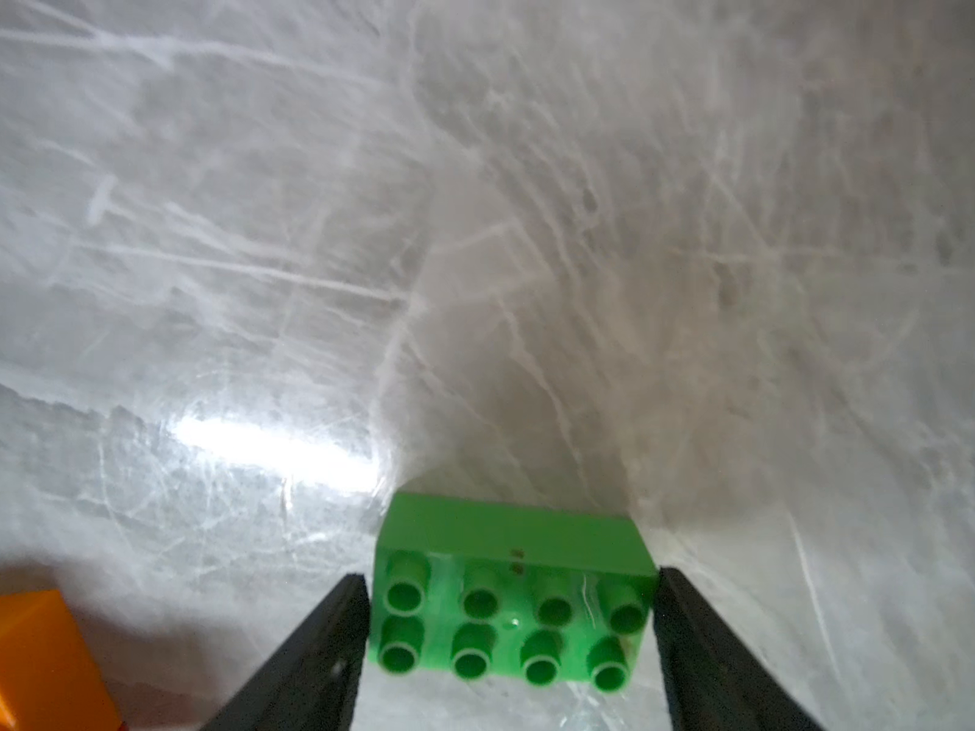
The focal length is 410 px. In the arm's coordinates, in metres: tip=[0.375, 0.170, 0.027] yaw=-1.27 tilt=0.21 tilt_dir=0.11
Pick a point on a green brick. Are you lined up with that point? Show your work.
Green brick: at (514, 607)
Where the gripper would land: (503, 598)
Error right in the picture ≈ 0.002 m
Error up in the picture ≈ 0.000 m
Picture right, in the arm's axes = (cos(yaw), sin(yaw)) = (cos(-1.27), sin(-1.27)) = (0.296, -0.955)
Picture up, in the arm's axes = (-sin(yaw), cos(yaw)) = (0.955, 0.296)
Move = error right × picture right + error up × picture up = 0.002 × (0.296, -0.955) + 0.000 × (0.955, 0.296) = (0.001, -0.002) m
New position = tip + move = (0.375, 0.170) + (0.001, -0.002) = (0.376, 0.168) m
Length of the move = √(0.001² + (-0.002)²) = 0.002 m
Lined up (within 0.02 m)? 0.002 < 0.02, so yes
